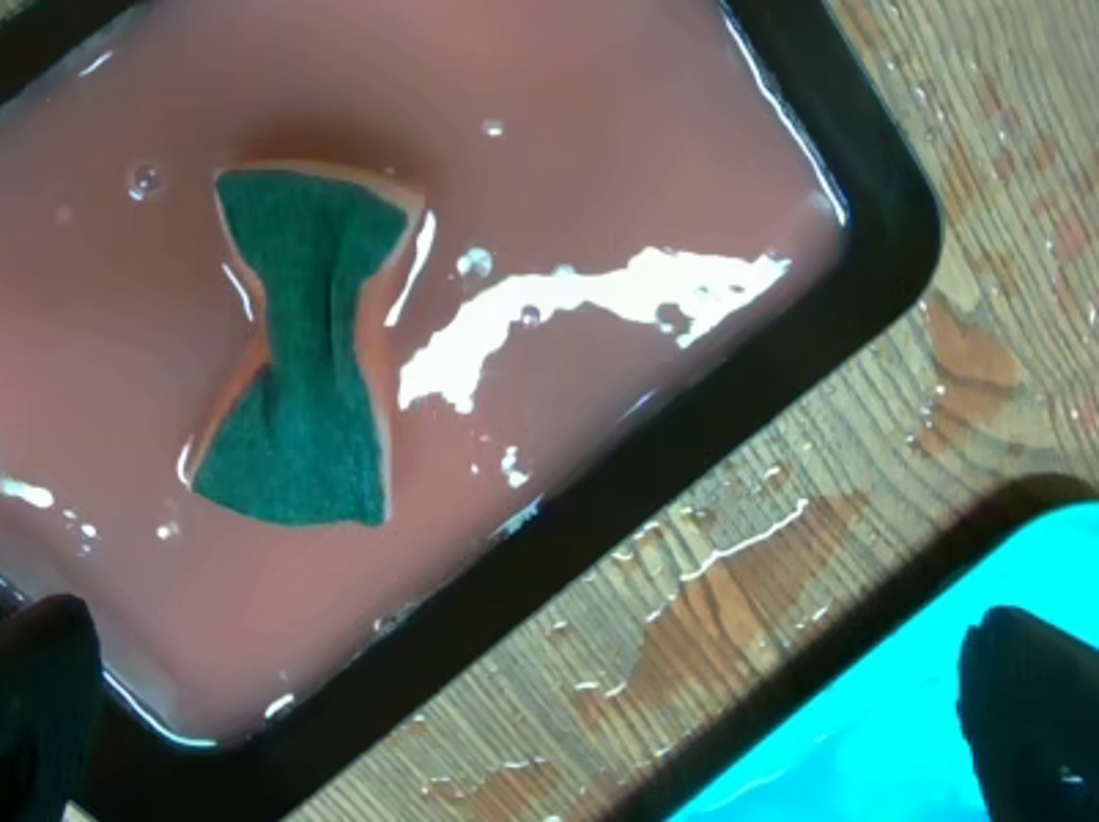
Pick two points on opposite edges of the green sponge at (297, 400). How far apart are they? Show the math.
Physical size ≈ 8.9 cm
Endpoints: (288, 525), (314, 172)
Size in the image = √((314 - 288)² + (525 - 172)²) = 354 px
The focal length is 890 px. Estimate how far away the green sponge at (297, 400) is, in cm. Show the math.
Distance from the camera = focal length · physical size / size in the image = 890 · 8.9 / 354 = 22.4 cm
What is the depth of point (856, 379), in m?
0.289
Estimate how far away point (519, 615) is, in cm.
24.0
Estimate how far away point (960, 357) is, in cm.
29.6
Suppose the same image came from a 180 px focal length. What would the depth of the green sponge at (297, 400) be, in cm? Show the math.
Distance from the camera = focal length · physical size / size in the image = 180 · 8.9 / 354 = 4.5 cm
